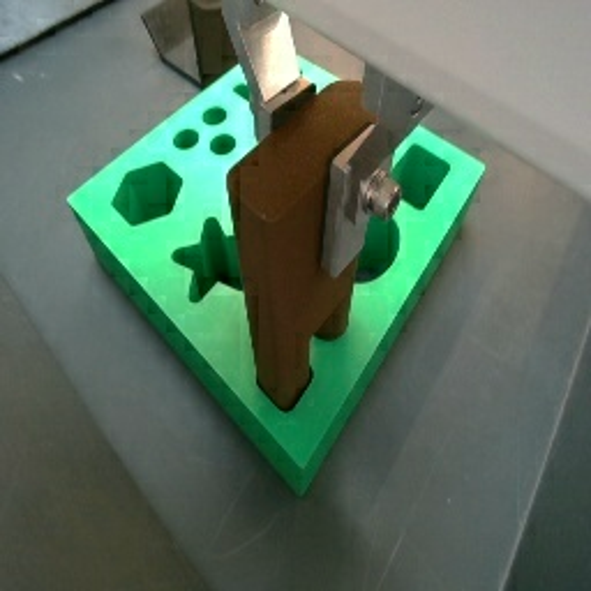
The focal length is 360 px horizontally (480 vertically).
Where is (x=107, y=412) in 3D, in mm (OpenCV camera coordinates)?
(-125, 59, 247)

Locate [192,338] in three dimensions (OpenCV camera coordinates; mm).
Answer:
(-57, 18, 217)

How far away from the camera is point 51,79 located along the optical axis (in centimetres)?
42.4

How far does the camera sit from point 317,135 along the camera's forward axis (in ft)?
0.417

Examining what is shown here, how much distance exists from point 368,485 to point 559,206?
10.88 inches

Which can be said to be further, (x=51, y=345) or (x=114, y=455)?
(x=51, y=345)

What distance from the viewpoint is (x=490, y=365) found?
263mm

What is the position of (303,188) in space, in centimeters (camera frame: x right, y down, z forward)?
(0.5, -2.7, 11.8)

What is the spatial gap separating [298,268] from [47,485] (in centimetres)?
18.4

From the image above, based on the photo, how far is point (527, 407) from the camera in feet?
0.819

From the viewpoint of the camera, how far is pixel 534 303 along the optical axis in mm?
288

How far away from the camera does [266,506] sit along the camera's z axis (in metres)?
0.222

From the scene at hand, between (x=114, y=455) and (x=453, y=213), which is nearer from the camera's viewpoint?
(x=114, y=455)

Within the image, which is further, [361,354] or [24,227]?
[24,227]

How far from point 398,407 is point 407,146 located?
0.158 metres

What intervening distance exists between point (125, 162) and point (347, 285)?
20.5cm

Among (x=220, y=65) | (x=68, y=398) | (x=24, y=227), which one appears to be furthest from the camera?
(x=220, y=65)

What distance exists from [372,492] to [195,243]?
16.9 centimetres

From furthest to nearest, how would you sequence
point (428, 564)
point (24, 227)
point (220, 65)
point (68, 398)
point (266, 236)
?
1. point (220, 65)
2. point (24, 227)
3. point (68, 398)
4. point (428, 564)
5. point (266, 236)

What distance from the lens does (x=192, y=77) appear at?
0.417 metres

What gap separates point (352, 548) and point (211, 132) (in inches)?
10.03

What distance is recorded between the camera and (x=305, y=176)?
119 millimetres

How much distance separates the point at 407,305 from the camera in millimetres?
246
